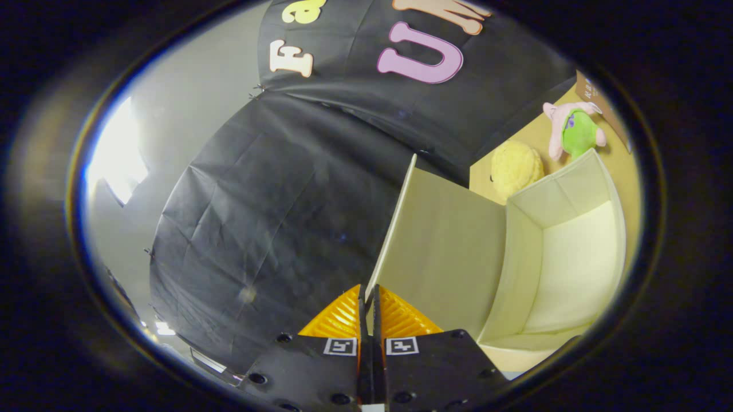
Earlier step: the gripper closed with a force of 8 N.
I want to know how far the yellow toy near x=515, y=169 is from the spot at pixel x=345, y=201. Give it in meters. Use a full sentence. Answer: The actual distance between the yellow toy near x=515, y=169 and the spot at pixel x=345, y=201 is close to 0.589 metres.
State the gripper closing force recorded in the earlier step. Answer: The gripper closed with a force of 8 N.
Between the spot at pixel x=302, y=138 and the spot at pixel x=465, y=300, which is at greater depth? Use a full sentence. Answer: Ranking the spot at pixel x=302, y=138 and the spot at pixel x=465, y=300 by depth, the farther comes out as the spot at pixel x=302, y=138.
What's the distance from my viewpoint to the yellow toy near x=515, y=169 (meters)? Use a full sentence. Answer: Along the camera's viewing axis, the yellow toy near x=515, y=169 is 0.352 metres out.
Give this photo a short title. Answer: Gripper at a Cream Box Lid
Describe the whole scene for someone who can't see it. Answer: A round fisheye view shows a gripper with orange-yellow ribbed fingers holding the edge of a cream box's open lid. Two plush-like toys, one yellow and one green and pink, sit behind the box on a pale tabletop. A black sheet decorated with colourful letters fills much of the background.
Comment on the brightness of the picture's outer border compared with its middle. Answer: Dark border, well-lit middle
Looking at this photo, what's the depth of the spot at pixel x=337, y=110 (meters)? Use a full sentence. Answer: The estimated depth of the spot at pixel x=337, y=110 from the camera is 0.807 metres.
